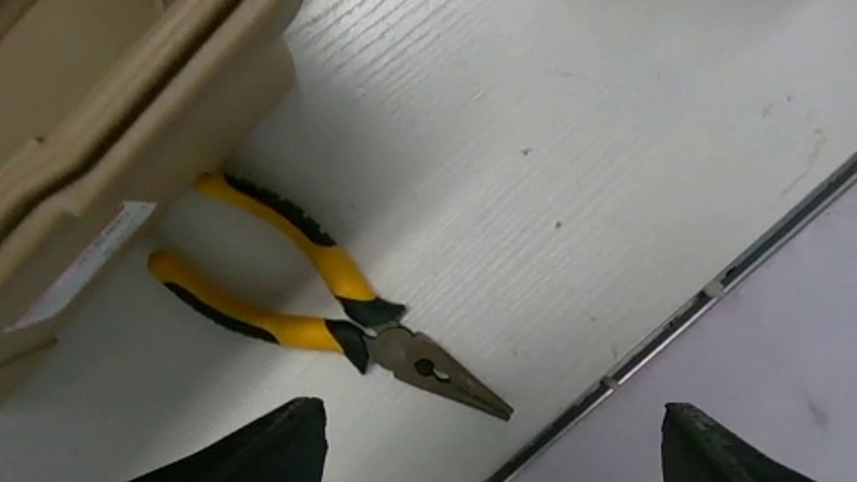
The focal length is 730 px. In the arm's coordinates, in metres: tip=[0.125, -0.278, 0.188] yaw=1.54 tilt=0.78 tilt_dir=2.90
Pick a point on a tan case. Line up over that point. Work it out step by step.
Tan case: at (143, 61)
Going straight down, the gripper lands at: (426, 323)
Gap right in the picture ≈ -0.062 m
Gap up in the picture ≈ 0.068 m
Picture right, in the arm's axes = (cos(yaw), sin(yaw)) = (cos(1.54), sin(1.54)) = (0.031, 1.000)
Picture up, in the arm's axes = (-sin(yaw), cos(yaw)) = (-1.000, 0.031)
Move = gap right × picture right + gap up × picture up = -0.062 × (0.031, 1.000) + 0.068 × (-1.000, 0.031) = (-0.070, -0.060) m
Goal = tip + move = (0.125, -0.278) + (-0.070, -0.060) = (0.055, -0.338) m
Distance to move = √((-0.070)² + (-0.060)²) = 0.092 m
Lined up to begin with (within 0.02 m)? 0.092 ≥ 0.02, so no
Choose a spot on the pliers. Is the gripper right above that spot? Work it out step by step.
Pliers: at (375, 337)
Going straight down, the gripper lands at: (426, 323)
Gap right in the picture ≈ -0.021 m
Gap up in the picture ≈ -0.005 m
Picture right, in the arm's axes = (cos(yaw), sin(yaw)) = (cos(1.54), sin(1.54)) = (0.031, 1.000)
Picture up, in the arm's axes = (-sin(yaw), cos(yaw)) = (-1.000, 0.031)
Move = gap right × picture right + gap up × picture up = -0.021 × (0.031, 1.000) + (-0.005) × (-1.000, 0.031) = (0.004, -0.021) m
Goal = tip + move = (0.125, -0.278) + (0.004, -0.021) = (0.129, -0.299) m
Distance to move = √(0.004² + (-0.021)²) = 0.021 m
Lined up (within 0.02 m)? 0.021 ≥ 0.02, so no
